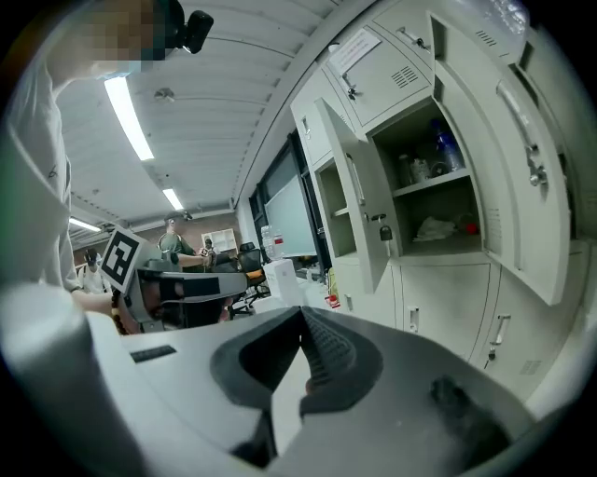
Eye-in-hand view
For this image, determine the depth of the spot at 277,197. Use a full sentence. Measured from the camera, the spot at 277,197 is 267.2 cm away.
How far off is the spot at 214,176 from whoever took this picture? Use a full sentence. The spot at 214,176 lies at roughly 277.1 cm from the camera.
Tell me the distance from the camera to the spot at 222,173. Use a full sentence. The camera is separated from the spot at 222,173 by 278.6 cm.
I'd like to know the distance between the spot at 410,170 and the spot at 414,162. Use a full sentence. Taking depth into account, the spot at 410,170 and the spot at 414,162 are 5.3 cm apart.
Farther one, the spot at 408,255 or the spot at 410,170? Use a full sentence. Between the spot at 408,255 and the spot at 410,170, the one lying at greater depth is the spot at 410,170.
